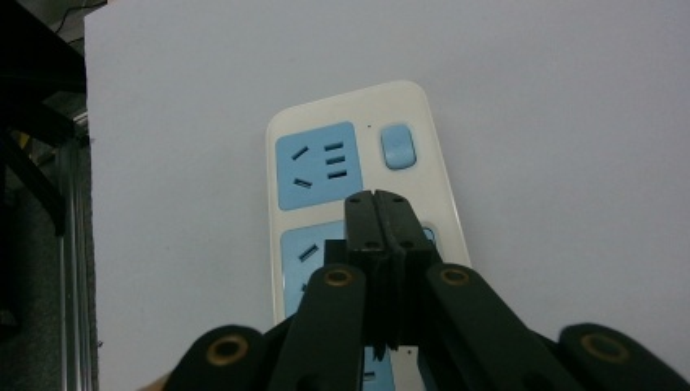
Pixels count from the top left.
Give me the width of the blue switch, please. Give it in cm.
Somewhere near 1.1 centimetres.
Length of the straight line joining the blue switch at (x=396, y=137) and the power strip at (x=353, y=142)? Give it in cm.
Around 1.7 centimetres, point to point.
please estimate depth for the blue switch
Give it in cm.
13.5 centimetres or so.
